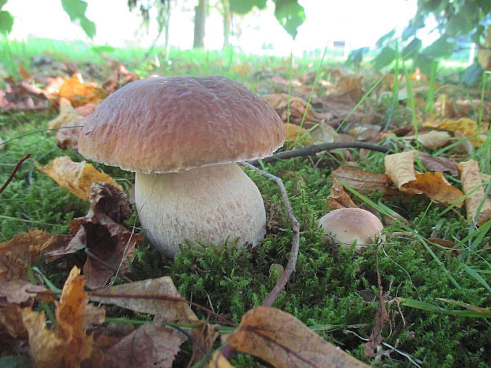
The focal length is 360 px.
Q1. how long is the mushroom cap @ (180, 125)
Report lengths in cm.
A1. 10.5 cm

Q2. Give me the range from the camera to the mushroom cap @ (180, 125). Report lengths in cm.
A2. 18.3 cm

